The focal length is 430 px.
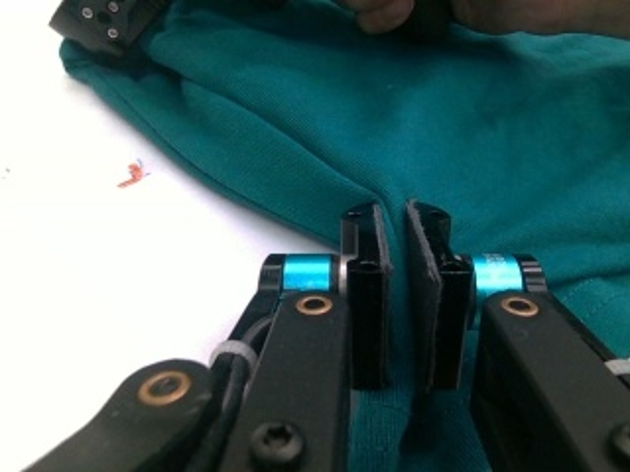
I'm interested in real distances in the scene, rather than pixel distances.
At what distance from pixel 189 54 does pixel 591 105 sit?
0.156 meters

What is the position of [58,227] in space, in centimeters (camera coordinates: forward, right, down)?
(12.5, -7.1, -0.2)

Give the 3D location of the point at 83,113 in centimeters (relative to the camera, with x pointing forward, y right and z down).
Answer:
(16.3, -8.4, -4.5)

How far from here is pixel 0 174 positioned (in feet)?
0.457

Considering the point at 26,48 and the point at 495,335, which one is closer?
the point at 495,335

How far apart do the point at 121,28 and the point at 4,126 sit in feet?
0.174

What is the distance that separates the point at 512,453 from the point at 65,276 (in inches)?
4.28

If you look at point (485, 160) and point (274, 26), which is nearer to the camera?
point (485, 160)

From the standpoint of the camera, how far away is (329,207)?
0.356 feet

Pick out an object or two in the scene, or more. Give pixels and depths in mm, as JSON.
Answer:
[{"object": "green fabric", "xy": [528, 148], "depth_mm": 137}]

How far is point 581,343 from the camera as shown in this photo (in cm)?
6.0

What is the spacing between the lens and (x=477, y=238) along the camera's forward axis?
4.02 inches

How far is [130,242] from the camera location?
0.121 meters

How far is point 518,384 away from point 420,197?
6.2 centimetres

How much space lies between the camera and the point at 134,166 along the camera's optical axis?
0.143 meters

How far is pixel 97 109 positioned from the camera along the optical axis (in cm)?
16.4

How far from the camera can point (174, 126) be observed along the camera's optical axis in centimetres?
14.2

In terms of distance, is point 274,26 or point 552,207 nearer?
point 552,207
